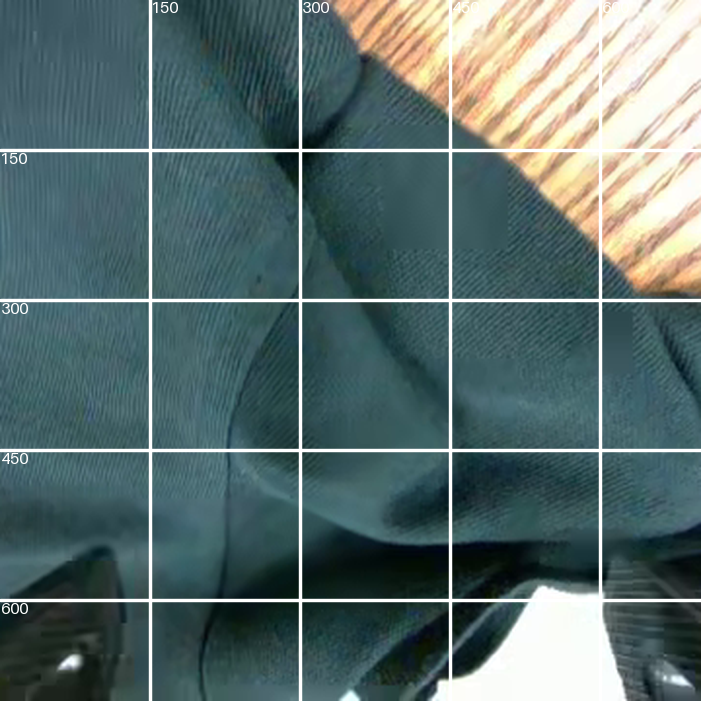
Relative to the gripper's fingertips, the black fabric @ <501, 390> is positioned 24 millimetres right, 11 millimetres up and 39 millimetres forward.
